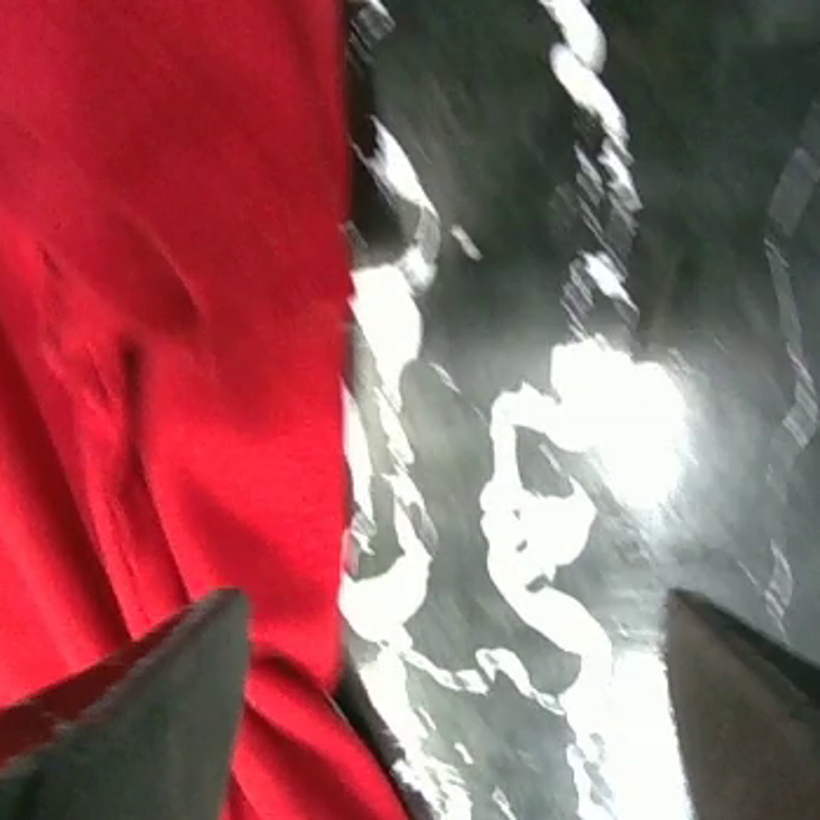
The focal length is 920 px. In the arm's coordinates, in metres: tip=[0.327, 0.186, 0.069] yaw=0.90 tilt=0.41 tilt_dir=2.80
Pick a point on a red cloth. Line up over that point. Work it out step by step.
Red cloth: at (80, 118)
Going straight down, the gripper lands at: (492, 452)
Error right in the image: about -0.075 m
Error up in the image: about 0.070 m
Image right, in the arm's axes = (cos(yaw), sin(yaw)) = (cos(0.90), sin(0.90)) = (0.622, 0.783)
Image up, in the arm's axes = (-sin(yaw), cos(yaw)) = (-0.783, 0.622)
Move = error right * image right + error up * image up = -0.075 * (0.622, 0.783) + 0.070 * (-0.783, 0.622) = (-0.101, -0.015) m
Target = tip + move = (0.327, 0.186) + (-0.101, -0.015) = (0.226, 0.171) m
Length of the move = sqrt((-0.101)^2 + (-0.015)^2) = 0.102 m
Lined up already (within 0.02 m)? 0.102 >= 0.02, so no
